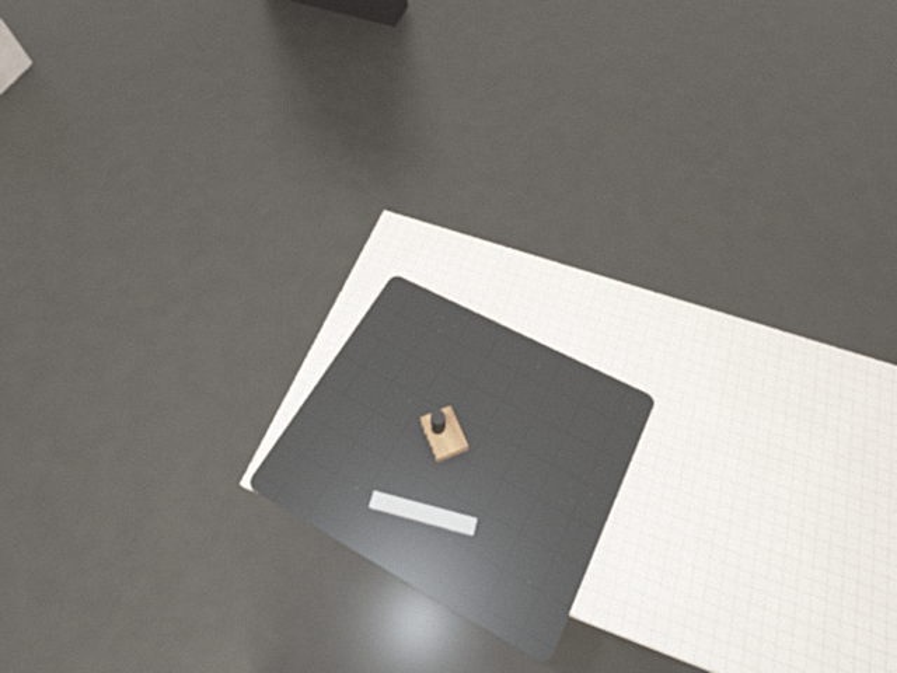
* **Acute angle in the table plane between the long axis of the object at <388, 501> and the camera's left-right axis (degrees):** 15
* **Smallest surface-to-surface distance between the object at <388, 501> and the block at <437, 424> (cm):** 6.8
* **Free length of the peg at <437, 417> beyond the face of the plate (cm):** 5.0
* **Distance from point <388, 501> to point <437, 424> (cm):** 13.5
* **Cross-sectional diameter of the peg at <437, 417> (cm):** 2.3
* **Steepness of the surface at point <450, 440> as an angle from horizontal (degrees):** 0
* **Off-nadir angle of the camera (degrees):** 27
